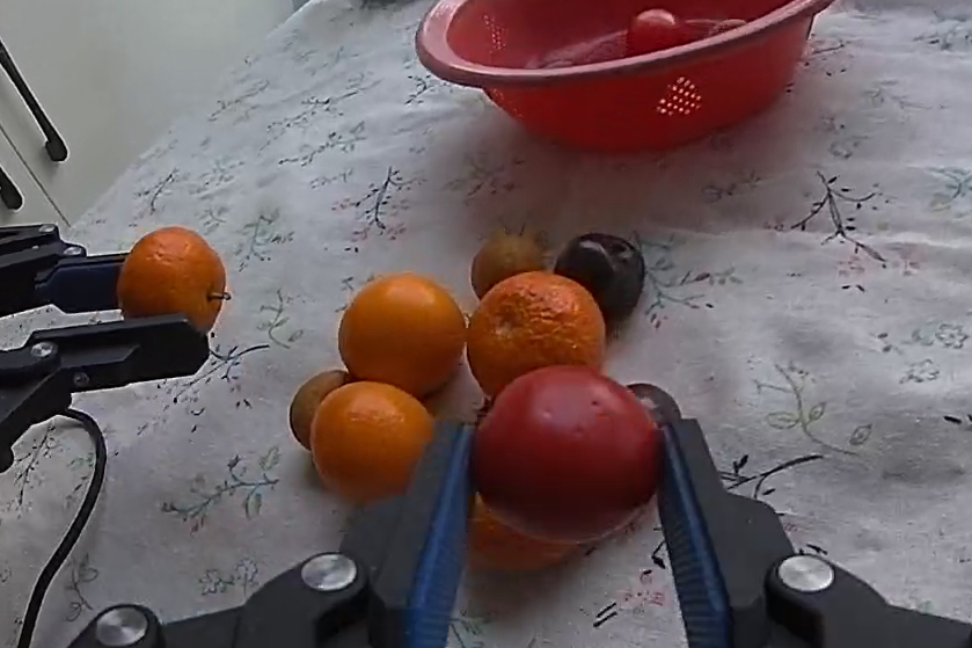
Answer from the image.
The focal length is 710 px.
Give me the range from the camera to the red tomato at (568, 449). 11 cm
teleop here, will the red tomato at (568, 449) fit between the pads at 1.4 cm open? no
